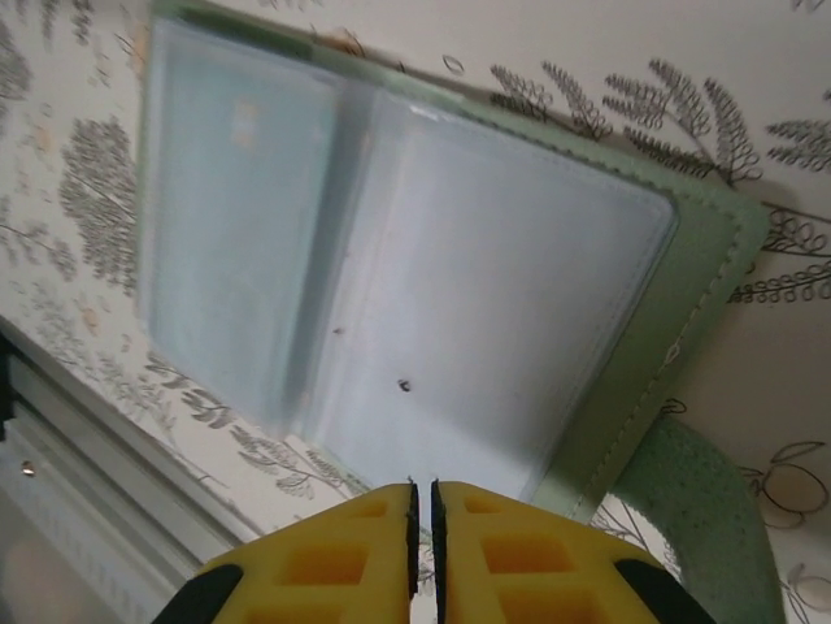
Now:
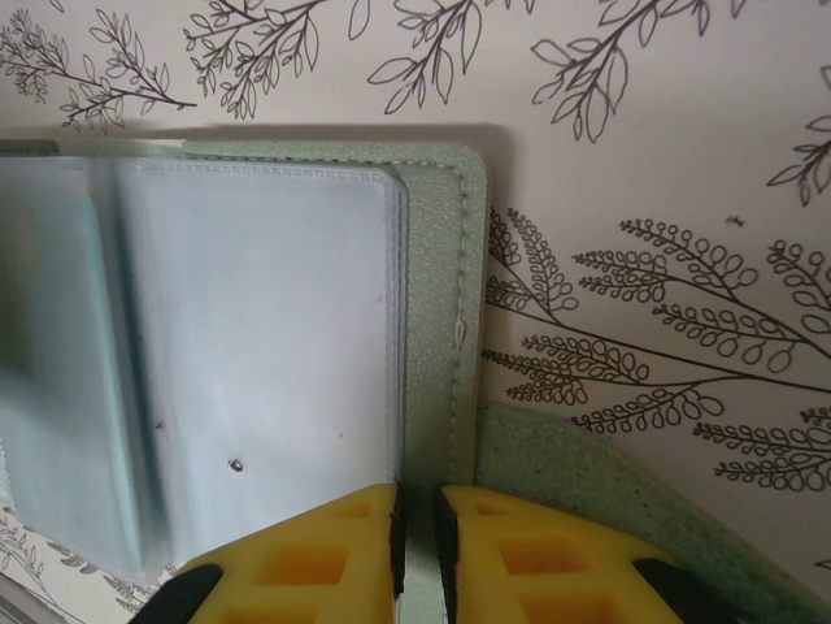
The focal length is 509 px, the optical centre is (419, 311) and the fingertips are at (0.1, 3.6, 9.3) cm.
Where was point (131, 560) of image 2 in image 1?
[269, 414]
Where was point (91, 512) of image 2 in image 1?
[238, 365]
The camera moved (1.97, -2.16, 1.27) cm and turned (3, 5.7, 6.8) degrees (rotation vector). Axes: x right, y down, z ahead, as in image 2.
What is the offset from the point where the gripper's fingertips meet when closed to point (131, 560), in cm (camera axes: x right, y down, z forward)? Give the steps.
Match in image 1: (269, 414)
Lens distortion: small
Corrected for the turn = (269, 414) rotated by (-3, -5.7, -6.8) degrees = (226, 467)
Disparity in x = 226 - 131 = 95 px
Pixels from centre = 226 - 419 = -193 px
Depth = (focal length * move right - pixels from centre * move ahead) / disparity = (509 * 1.97 - (-193) * 1.27) / 95 = (1002.73 - (-245.11)) / 95 = 1247.84 / 95 = 13.1 cm
Right of the camera = (x - centre x) * depth / focal length = (131 - 419) * 13.1 / 509 = -7.4 cm
Down from the camera = (y - centre y) * depth / focal length = (560 - 311) * 13.1 / 509 = 6.4 cm
Offset = (right, down, depth) - fingertips = (-7.4, 6.4, 13.1) - (0.1, 3.6, 9.3) = (-7.5, 2.8, 3.8) cm
Between the fingers? no
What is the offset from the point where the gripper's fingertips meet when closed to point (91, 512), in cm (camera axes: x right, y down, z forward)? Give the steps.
Match in image 1: (238, 365)
Lens distortion: small
Corrected for the turn = (238, 365) rotated by (-3, -5.7, -6.8) degrees = (187, 420)
Disparity in x = 187 - 91 = 96 px
Pixels from centre = 187 - 419 = -232 px
Depth = (focal length * move right - pixels from centre * move ahead) / disparity = (509 * 1.97 - (-232) * 1.27) / 96 = (1002.73 - (-294.64)) / 96 = 1297.37 / 96 = 13.5 cm
Right of the camera = (x - centre x) * depth / focal length = (91 - 419) * 13.5 / 509 = -8.7 cm
Down from the camera = (y - centre y) * depth / focal length = (512 - 311) * 13.5 / 509 = 5.3 cm
Offset = (right, down, depth) - fingertips = (-8.7, 5.3, 13.5) - (0.1, 3.6, 9.3) = (-8.8, 1.7, 4.2) cm
Between the fingers? no
